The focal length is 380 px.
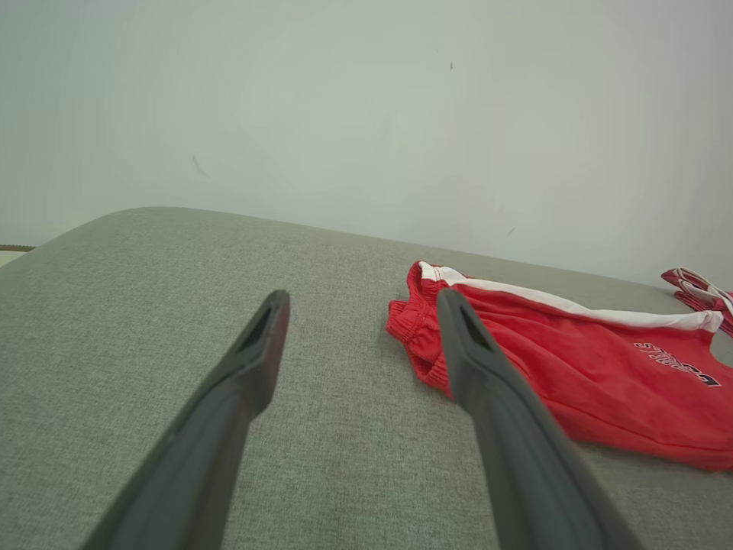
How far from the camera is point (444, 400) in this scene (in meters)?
0.242

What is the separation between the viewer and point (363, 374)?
0.818ft

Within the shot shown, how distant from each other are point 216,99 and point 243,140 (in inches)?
2.78

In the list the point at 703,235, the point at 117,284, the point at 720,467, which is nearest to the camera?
the point at 720,467

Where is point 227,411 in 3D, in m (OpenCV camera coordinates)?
(-0.026, 0.026, 0.070)

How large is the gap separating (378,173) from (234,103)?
0.814 ft

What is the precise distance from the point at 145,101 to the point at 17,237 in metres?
0.371

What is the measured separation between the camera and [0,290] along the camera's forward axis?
0.275m

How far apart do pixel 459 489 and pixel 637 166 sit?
2.077ft

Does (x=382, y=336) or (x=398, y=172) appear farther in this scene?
(x=398, y=172)

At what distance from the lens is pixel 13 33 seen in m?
0.507

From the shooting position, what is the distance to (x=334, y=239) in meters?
0.434

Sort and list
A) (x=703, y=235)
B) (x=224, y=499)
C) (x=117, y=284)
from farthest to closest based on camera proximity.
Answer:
(x=703, y=235) > (x=117, y=284) > (x=224, y=499)

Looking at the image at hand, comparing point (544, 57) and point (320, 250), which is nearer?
point (320, 250)

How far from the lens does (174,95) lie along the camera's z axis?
551 mm

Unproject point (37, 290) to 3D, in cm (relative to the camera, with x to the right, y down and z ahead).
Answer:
(-25.9, 1.3, 27.8)

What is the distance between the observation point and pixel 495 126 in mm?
573

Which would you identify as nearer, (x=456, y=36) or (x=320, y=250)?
(x=320, y=250)

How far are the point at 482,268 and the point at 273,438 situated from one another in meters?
0.320

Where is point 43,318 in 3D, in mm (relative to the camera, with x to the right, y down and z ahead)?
(-229, 31, 251)

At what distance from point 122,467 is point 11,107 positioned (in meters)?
0.692

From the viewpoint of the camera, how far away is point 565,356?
27.4 cm

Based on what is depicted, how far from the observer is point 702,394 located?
0.252 meters
